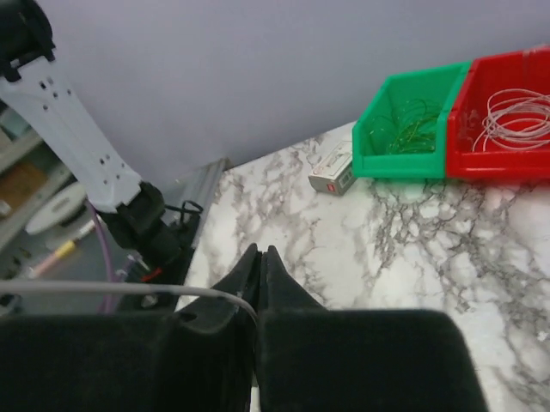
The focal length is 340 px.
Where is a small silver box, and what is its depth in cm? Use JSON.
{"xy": [331, 176], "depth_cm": 48.5}
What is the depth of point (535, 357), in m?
0.251
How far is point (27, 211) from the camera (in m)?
2.094
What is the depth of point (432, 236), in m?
0.371
